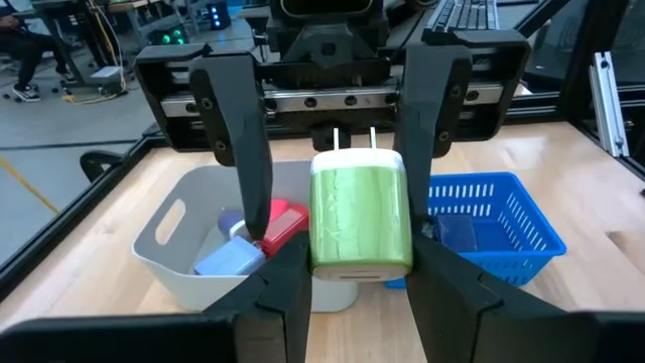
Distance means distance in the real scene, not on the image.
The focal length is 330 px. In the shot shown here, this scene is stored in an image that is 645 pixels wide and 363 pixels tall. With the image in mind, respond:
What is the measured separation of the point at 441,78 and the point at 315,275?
0.094 m

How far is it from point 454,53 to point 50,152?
131.66 inches

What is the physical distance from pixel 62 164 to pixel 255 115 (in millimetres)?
2992

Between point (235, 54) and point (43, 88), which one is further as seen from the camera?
point (43, 88)

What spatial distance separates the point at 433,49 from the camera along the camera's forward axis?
13.3 centimetres

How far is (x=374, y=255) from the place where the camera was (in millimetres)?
86

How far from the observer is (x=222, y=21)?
4.904 m

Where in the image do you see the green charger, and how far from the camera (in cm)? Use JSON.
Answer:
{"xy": [360, 218], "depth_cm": 8.9}

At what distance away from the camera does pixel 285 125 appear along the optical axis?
0.579 ft

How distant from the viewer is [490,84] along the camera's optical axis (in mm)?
157

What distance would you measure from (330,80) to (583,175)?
408 mm

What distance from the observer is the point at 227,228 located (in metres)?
0.359

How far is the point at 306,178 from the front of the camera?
0.366 meters

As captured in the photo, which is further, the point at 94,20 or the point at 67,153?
the point at 94,20

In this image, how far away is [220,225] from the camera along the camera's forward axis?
0.369 meters

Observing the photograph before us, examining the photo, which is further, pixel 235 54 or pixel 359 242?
pixel 235 54

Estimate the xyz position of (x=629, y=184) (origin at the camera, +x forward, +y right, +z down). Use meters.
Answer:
(0.386, 0.363, -0.001)

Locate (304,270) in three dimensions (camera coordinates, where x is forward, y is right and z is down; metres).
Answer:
(0.080, -0.005, 0.021)
